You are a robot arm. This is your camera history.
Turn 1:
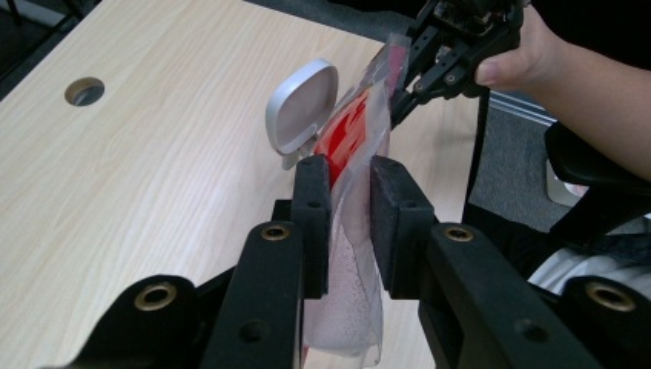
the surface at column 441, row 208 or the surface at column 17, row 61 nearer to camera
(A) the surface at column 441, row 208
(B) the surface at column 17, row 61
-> A
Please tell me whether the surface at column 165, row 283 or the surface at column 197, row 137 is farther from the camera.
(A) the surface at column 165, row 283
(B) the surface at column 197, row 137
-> B
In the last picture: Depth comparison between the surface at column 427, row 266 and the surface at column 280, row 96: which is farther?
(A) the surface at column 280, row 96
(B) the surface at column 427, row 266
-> A
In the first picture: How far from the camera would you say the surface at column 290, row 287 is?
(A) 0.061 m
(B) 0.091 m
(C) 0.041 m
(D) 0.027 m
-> A
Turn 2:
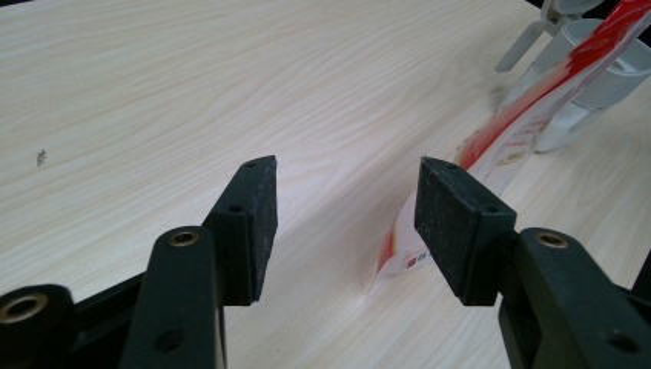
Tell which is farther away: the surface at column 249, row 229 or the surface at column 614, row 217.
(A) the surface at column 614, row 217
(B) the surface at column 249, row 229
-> A
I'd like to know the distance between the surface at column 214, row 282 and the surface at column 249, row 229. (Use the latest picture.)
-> 0.019 m.
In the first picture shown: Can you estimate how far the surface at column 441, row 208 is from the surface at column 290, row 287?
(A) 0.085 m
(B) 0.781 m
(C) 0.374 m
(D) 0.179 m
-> C
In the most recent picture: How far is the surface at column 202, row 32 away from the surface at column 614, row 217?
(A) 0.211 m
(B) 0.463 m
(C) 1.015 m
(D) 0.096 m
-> B
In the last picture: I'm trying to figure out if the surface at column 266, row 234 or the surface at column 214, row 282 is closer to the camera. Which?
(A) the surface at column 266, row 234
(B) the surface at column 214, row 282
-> B
